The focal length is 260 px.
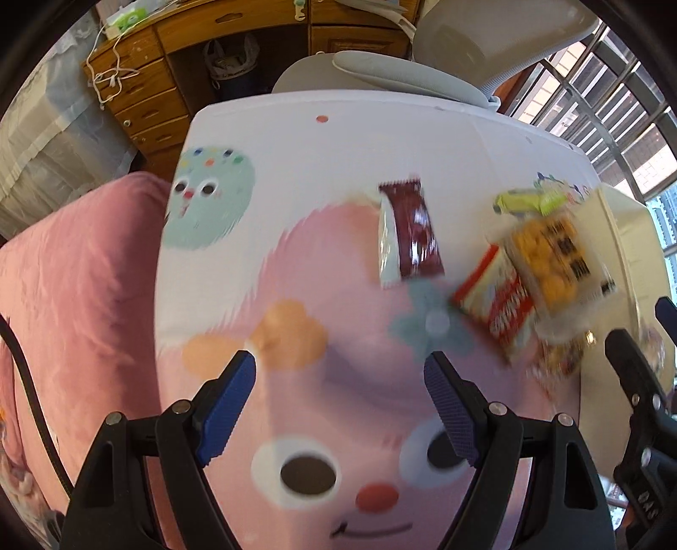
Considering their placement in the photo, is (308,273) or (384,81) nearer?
(308,273)

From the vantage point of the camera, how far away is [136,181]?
0.360 meters

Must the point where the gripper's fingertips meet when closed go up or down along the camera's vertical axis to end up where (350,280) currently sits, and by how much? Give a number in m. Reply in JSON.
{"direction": "up", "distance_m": 0.039}

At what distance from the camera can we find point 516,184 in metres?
0.229

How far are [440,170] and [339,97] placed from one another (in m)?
0.143

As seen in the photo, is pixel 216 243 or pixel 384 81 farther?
pixel 384 81

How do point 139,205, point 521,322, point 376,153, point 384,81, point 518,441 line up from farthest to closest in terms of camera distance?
point 139,205
point 384,81
point 376,153
point 521,322
point 518,441

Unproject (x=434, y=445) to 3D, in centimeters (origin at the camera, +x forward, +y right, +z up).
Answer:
(16.6, 7.7, -12.4)

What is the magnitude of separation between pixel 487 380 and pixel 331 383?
0.129 m

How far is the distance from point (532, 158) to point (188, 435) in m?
0.425

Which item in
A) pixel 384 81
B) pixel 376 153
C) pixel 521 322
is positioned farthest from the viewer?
pixel 384 81

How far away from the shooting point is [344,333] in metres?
0.184

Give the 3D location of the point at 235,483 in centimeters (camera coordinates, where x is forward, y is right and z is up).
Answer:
(15.1, -8.1, -15.6)

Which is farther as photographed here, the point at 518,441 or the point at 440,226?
the point at 440,226

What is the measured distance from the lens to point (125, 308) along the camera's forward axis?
33.1cm

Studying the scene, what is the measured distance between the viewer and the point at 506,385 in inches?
6.99

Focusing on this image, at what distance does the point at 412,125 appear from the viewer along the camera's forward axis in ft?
0.777

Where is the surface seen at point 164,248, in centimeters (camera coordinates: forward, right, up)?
(19.2, -15.2, 3.4)

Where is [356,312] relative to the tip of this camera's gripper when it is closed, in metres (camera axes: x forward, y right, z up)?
(0.057, 0.015, 0.017)

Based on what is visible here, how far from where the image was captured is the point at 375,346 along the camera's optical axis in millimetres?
182

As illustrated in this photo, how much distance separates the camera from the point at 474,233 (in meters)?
0.208

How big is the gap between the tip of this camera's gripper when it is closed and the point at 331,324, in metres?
0.055

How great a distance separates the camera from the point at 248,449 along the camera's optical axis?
16.0 centimetres

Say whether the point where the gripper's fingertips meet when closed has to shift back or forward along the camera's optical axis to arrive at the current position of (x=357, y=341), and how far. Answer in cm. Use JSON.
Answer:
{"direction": "forward", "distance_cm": 5.2}

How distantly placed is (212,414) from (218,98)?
1466 mm

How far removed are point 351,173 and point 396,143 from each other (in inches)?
2.53
